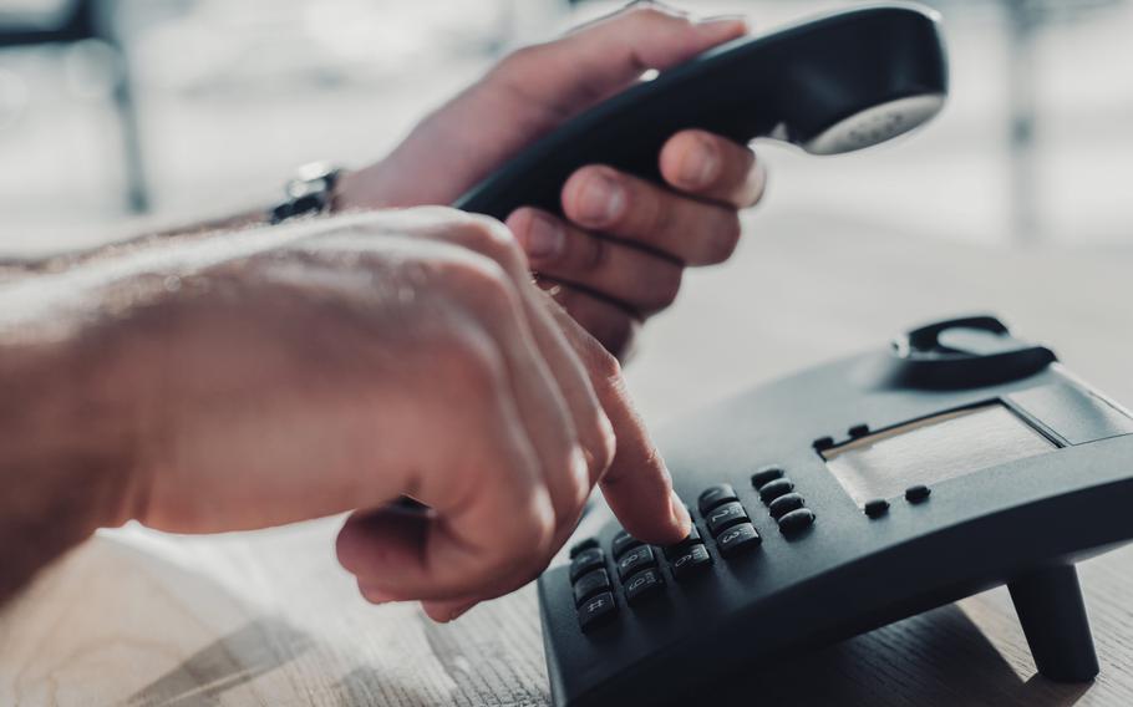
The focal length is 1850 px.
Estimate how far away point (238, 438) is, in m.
0.465
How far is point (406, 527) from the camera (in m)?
0.525
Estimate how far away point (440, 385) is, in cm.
47.4
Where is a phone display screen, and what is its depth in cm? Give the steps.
Location: (931, 452)
Opposite edges: (832, 472), (1034, 430)
Size in the image = √((1034 - 832)² + (472 - 430)²) = 206 px
Actual size ≈ 6.8 cm
Depth = focal length × actual size / size in the image = 1850 × 6.8 / 206 = 61.1 cm
